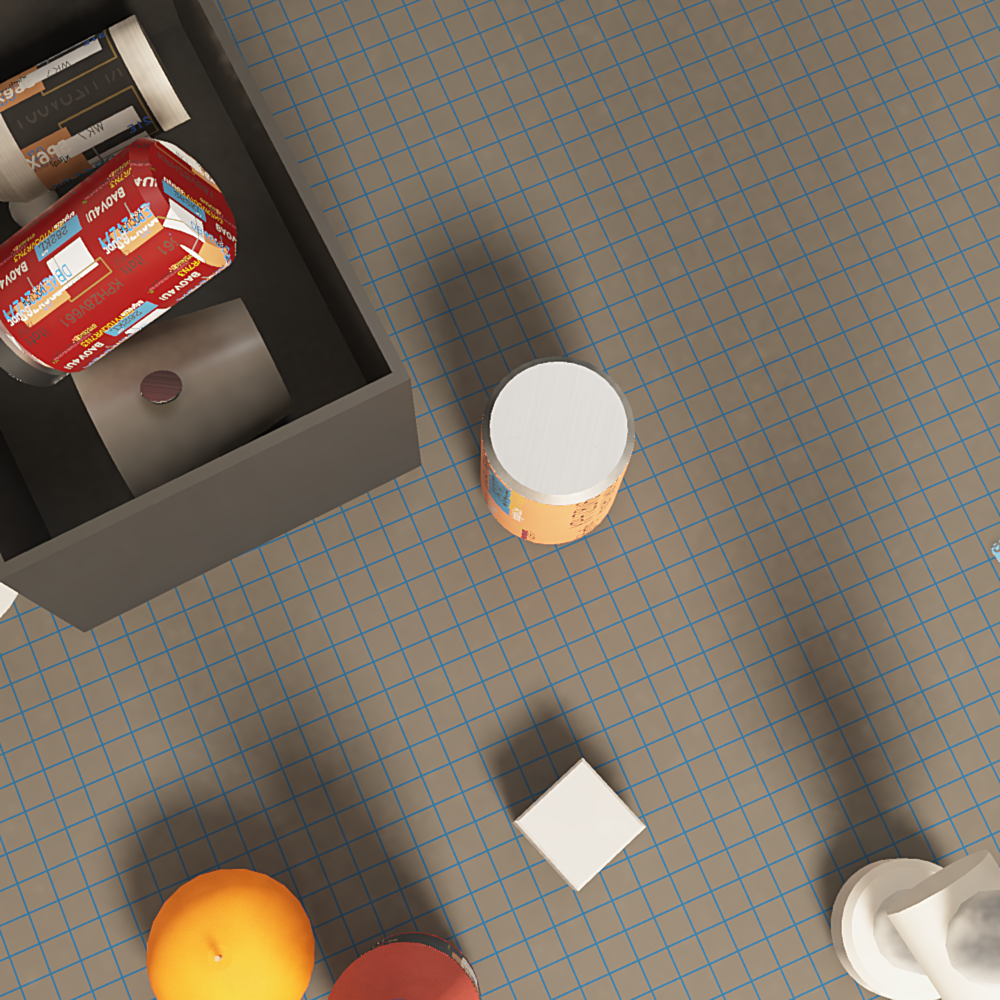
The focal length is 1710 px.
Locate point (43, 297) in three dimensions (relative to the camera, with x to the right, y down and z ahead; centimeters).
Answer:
(-20.9, -9.3, 78.4)

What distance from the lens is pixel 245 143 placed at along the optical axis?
94.4cm

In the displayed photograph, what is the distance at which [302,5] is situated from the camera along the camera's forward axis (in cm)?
98.4

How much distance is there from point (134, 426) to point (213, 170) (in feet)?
0.63

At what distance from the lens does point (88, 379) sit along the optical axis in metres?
0.84

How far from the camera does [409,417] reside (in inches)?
32.43

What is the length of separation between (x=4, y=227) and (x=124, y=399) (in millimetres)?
176

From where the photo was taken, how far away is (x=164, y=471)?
2.808 ft

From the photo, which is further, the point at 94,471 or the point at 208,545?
the point at 94,471

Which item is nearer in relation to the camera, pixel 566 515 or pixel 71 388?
pixel 566 515

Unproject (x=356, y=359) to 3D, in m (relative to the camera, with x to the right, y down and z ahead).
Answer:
(-0.078, -0.076, 0.926)

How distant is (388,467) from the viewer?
0.90 m

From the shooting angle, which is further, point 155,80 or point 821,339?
point 821,339

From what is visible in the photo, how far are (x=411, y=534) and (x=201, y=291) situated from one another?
179 millimetres

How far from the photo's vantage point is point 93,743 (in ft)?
2.94

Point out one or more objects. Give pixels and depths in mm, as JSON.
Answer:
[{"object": "jar", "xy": [109, 260], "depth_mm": 771}, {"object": "cup", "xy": [206, 404], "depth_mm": 851}]

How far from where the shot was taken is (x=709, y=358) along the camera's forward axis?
94.4 centimetres

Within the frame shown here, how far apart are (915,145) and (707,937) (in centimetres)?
45.5
